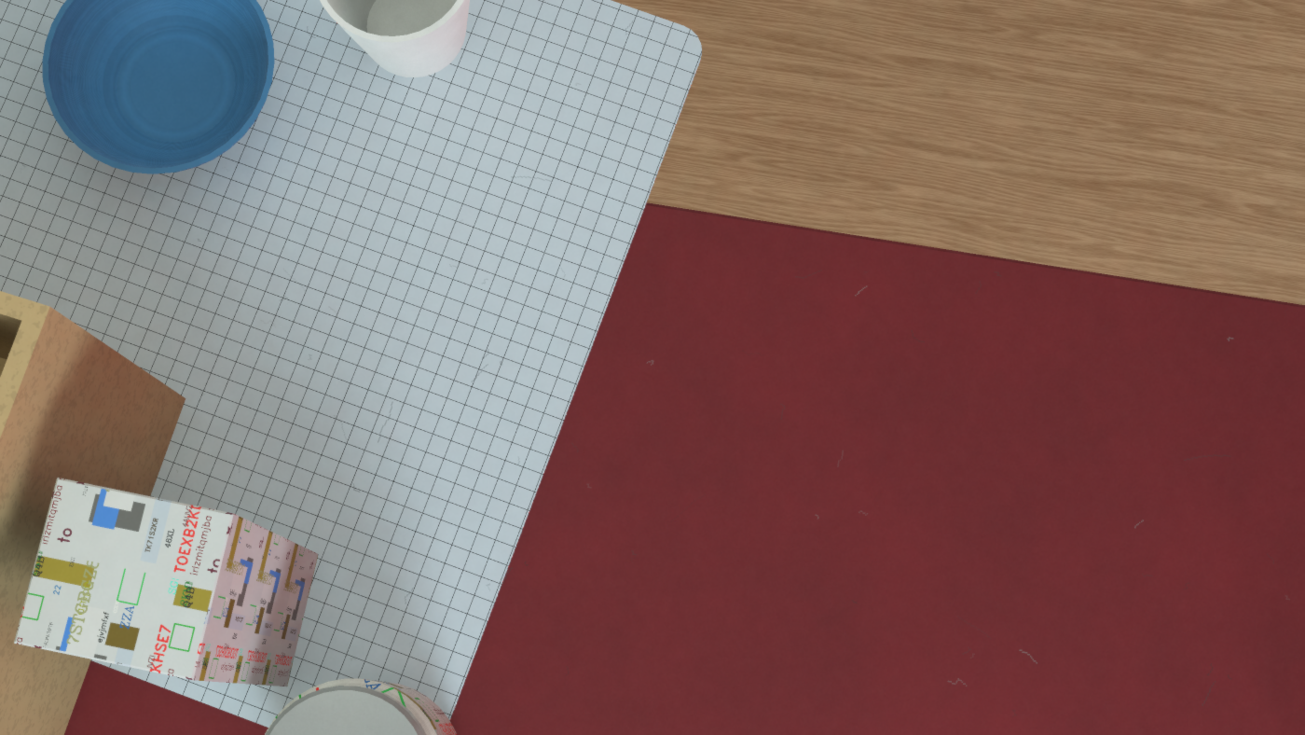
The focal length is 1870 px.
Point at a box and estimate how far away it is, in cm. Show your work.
Location: (165, 588)
Edges: (150, 671), (185, 504)
Size in pixels = √((185 − 150)² + (671 − 504)²) = 171 px
True size ≈ 6.7 cm
Distance = focal length × true size ÷ size in pixels = 1870 × 6.7 ÷ 171 = 73.3 cm
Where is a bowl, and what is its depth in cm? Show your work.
Location: (157, 78)
Edges: (44, 87), (269, 87)
Size in pixels = 269 − 44 = 225 px
True size ≈ 11.2 cm
Distance = focal length × true size ÷ size in pixels = 1870 × 11.2 ÷ 225 = 93.1 cm
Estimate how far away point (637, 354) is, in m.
0.959
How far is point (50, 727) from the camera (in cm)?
89.8
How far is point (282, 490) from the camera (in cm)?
94.5
